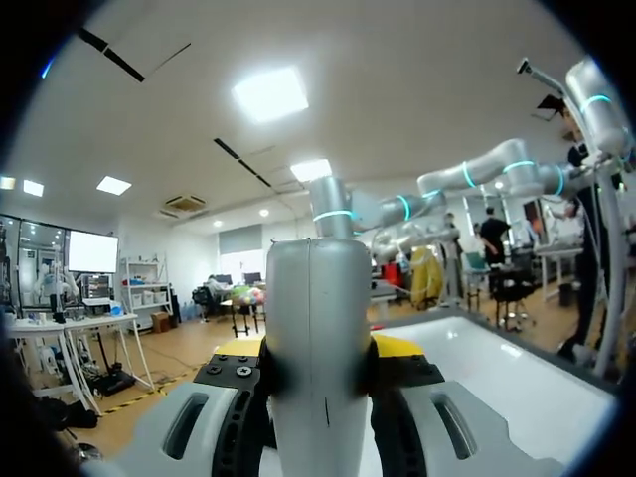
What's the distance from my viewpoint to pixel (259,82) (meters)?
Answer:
1.352m
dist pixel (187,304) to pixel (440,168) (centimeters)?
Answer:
647.7cm
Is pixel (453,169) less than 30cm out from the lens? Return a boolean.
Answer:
False
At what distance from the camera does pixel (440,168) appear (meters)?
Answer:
3.481m
